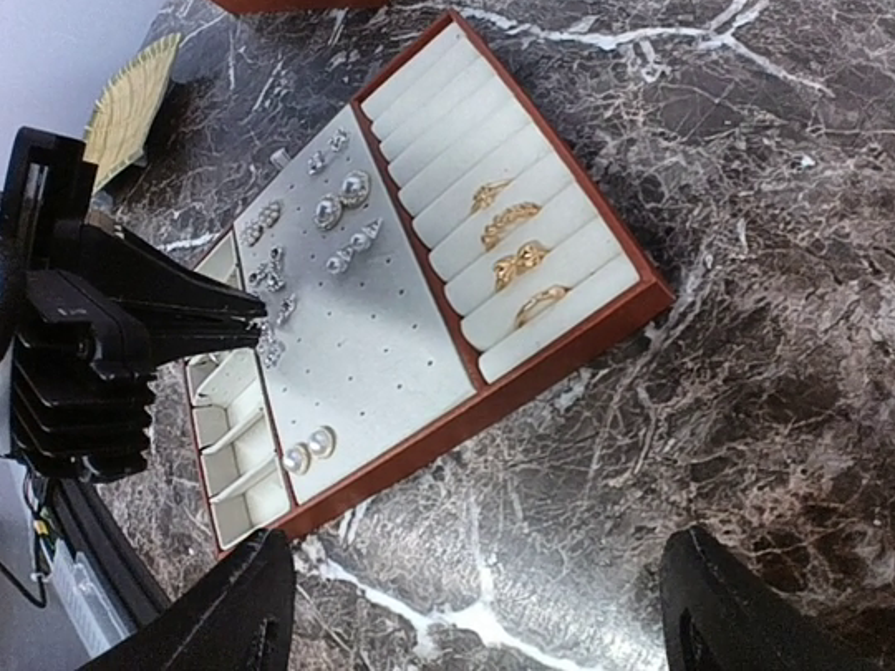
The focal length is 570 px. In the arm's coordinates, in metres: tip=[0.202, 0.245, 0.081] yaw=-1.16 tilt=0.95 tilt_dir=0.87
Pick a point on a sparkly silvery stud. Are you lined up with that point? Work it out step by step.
Sparkly silvery stud: at (327, 211)
Going straight down, the gripper lands at: (610, 529)
Offset right in the picture: about -0.099 m
Offset up in the picture: about 0.120 m
Picture right, in the arm's axes = (cos(yaw), sin(yaw)) = (cos(-1.16), sin(-1.16)) = (0.399, -0.917)
Picture up, in the arm's axes = (-sin(yaw), cos(yaw)) = (0.917, 0.399)
Move = offset right * picture right + offset up * picture up = -0.099 * (0.399, -0.917) + 0.120 * (0.917, 0.399) = (0.071, 0.139) m
Goal = tip + move = (0.202, 0.245) + (0.071, 0.139) = (0.273, 0.384) m
Distance to move = sqrt(0.071^2 + 0.139^2) = 0.156 m
Lined up (within 0.02 m)? 0.156 >= 0.02, so no
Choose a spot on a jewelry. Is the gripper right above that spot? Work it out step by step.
Jewelry: at (517, 214)
Going straight down, the gripper lands at: (610, 529)
Offset right in the picture: about -0.016 m
Offset up in the picture: about 0.096 m
Picture right, in the arm's axes = (cos(yaw), sin(yaw)) = (cos(-1.16), sin(-1.16)) = (0.399, -0.917)
Picture up, in the arm's axes = (-sin(yaw), cos(yaw)) = (0.917, 0.399)
Move = offset right * picture right + offset up * picture up = -0.016 * (0.399, -0.917) + 0.096 * (0.917, 0.399) = (0.082, 0.053) m
Goal = tip + move = (0.202, 0.245) + (0.082, 0.053) = (0.284, 0.298) m
Distance to move = sqrt(0.082^2 + 0.053^2) = 0.098 m
Lined up (within 0.02 m)? 0.098 >= 0.02, so no
